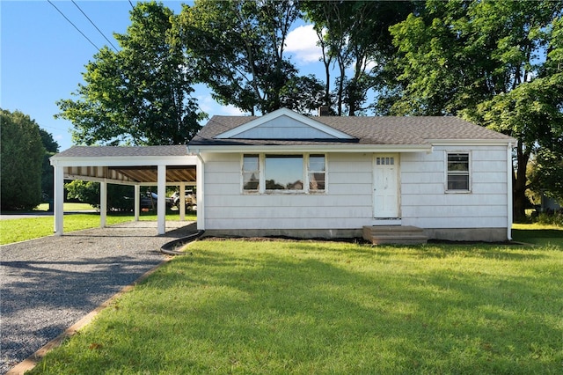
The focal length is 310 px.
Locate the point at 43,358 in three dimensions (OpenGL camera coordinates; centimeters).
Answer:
(-203, -146, -269)

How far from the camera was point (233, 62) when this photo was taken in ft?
81.1

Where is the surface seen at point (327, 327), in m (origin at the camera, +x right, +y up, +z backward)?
(0.48, -1.45, -3.26)

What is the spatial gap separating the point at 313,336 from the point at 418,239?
694 centimetres

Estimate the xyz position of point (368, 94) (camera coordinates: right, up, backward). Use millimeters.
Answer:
(6930, 7422, -25172)

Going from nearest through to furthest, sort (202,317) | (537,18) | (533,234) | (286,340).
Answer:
1. (286,340)
2. (202,317)
3. (533,234)
4. (537,18)

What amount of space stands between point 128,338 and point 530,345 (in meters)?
3.83

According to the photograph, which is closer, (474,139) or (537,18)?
(474,139)

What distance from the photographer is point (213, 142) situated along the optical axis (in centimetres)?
956

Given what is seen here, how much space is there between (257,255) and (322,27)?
2346cm

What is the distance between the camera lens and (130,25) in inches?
971

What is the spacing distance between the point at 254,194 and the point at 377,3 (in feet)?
65.0

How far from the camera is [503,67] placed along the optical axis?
16.1m

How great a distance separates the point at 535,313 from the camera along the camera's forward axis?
3758mm

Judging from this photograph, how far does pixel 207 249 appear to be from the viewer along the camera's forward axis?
7719mm

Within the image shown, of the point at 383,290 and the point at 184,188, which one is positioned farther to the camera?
the point at 184,188

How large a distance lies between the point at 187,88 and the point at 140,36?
519 centimetres

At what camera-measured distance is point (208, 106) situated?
86.2 feet

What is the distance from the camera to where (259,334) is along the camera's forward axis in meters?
3.10

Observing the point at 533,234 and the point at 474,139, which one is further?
the point at 533,234

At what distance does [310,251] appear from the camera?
25.7 ft

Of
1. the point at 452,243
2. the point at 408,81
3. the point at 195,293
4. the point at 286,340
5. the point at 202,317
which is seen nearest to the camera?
the point at 286,340

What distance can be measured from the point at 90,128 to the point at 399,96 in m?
23.4
